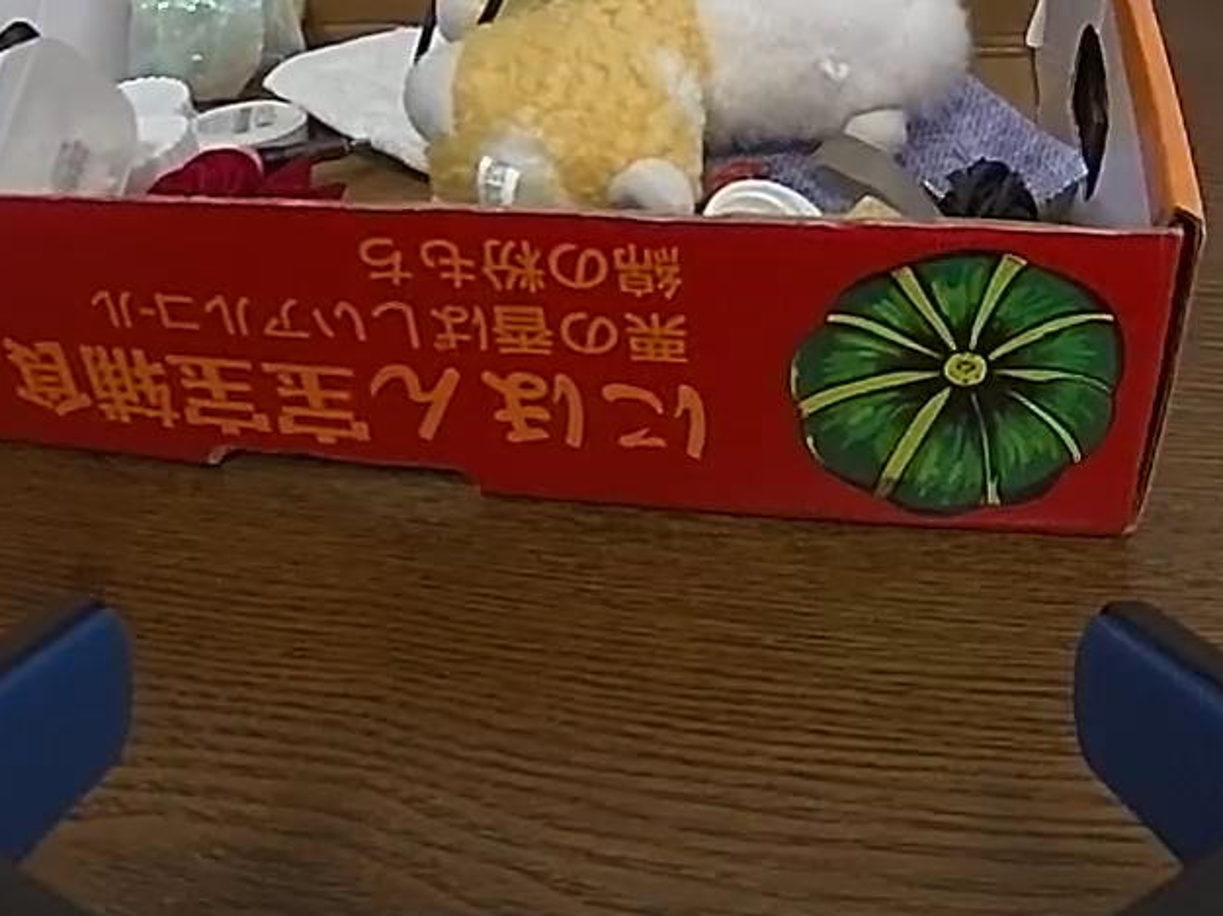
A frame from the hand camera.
Reading the image from its top edge downward, does the green pumpkin emblem come before the plush toy?
no
Which way would a fan aimed from the plush toy at the green pumpkin emblem push the air, right or left as seen by the camera?
right
Split the photo with one vertical cut so the green pumpkin emblem and the plush toy land in different parts: is the plush toy in the right or left part?
left
If the image is revealed gradually from the bottom up, which of the green pumpkin emblem or the plush toy appears last?
the plush toy
